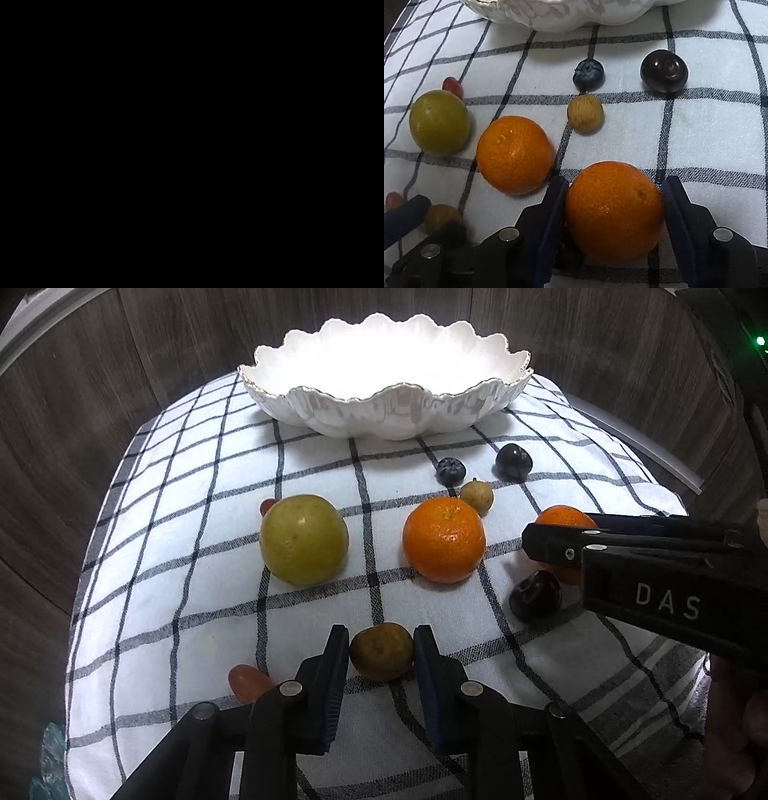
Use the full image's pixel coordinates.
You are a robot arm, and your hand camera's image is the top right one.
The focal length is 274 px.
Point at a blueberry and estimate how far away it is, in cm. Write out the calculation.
Position in the image: (588, 75)
Opposite edges: (573, 83), (603, 68)
Size in the image = sqrt((603 - 573)**2 + (83 - 68)**2) = 34 px
Actual size ~ 2.2 cm
Distance from the camera = focal length * actual size / size in the image = 274 * 2.2 / 34 = 17.7 cm
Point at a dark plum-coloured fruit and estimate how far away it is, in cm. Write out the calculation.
Position in the image: (663, 72)
Opposite edges: (640, 72), (687, 72)
Size in the image = 687 - 640 = 47 px
Actual size ~ 2.9 cm
Distance from the camera = focal length * actual size / size in the image = 274 * 2.9 / 47 = 16.9 cm
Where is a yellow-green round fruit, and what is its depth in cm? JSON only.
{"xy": [439, 121], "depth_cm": 15.4}
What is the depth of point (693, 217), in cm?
8.6
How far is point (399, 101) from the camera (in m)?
0.223
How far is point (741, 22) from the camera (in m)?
0.188
